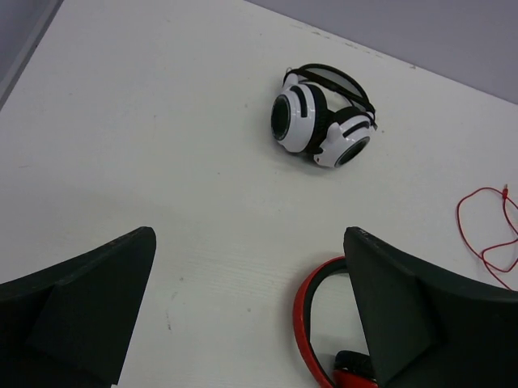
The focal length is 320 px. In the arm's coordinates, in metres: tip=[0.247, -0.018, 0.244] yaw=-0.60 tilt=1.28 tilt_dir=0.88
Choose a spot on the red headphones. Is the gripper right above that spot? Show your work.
Red headphones: pixel (353, 372)
Going straight down, the gripper lands at: (194, 288)
Offset right in the image ≈ 0.181 m
Offset up in the image ≈ -0.093 m
Image right, in the arm's axes = (cos(yaw), sin(yaw)) = (cos(-0.60), sin(-0.60)) = (0.825, -0.565)
Image up, in the arm's axes = (-sin(yaw), cos(yaw)) = (0.565, 0.825)
Move = offset right × image right + offset up × image up = 0.181 × (0.825, -0.565) + (-0.093) × (0.565, 0.825) = (0.097, -0.179) m
Target = tip + move = (0.247, -0.018) + (0.097, -0.179) = (0.344, -0.197) m
Distance to move = √(0.097² + (-0.179)²) = 0.204 m
Lined up (within 0.02 m)? 0.204 ≥ 0.02, so no
